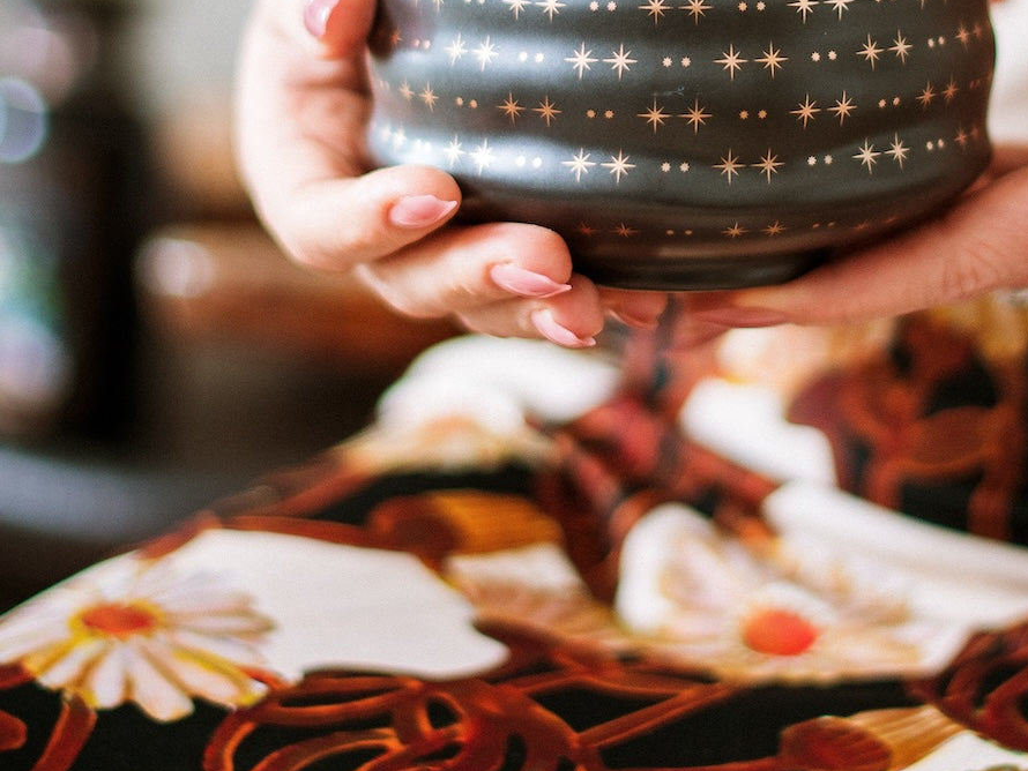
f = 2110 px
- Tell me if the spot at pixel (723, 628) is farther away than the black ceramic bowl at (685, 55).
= Yep
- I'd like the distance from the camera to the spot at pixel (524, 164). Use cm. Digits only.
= 42.3
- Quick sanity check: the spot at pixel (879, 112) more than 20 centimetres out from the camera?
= Yep
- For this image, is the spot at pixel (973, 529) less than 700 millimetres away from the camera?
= Yep
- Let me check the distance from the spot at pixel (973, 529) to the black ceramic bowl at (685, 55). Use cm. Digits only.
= 19.1
